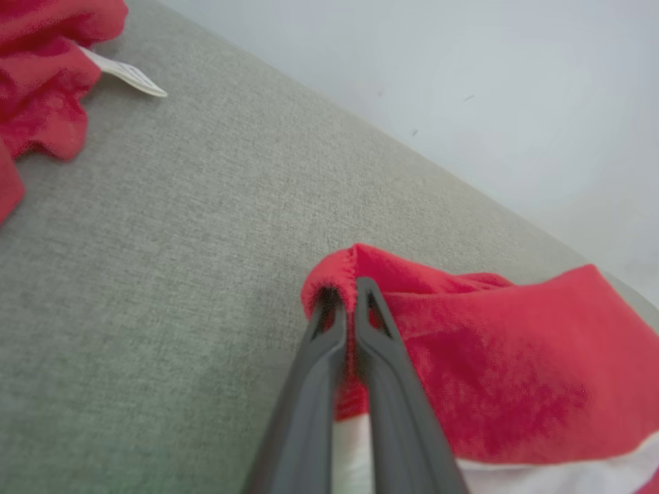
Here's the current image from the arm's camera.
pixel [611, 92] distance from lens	48.4 centimeters
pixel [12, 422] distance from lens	7.6 centimeters
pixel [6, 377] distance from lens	7.9 centimeters
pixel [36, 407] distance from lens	7.9 centimeters
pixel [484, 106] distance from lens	50.9 centimeters
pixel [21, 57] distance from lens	9.9 centimeters
